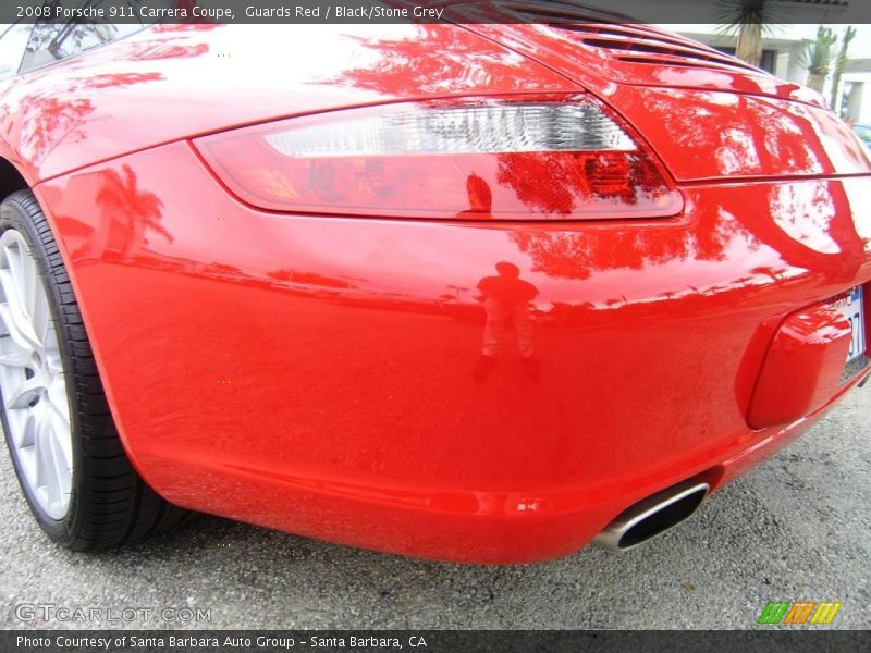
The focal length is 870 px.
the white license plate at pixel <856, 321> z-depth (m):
1.5
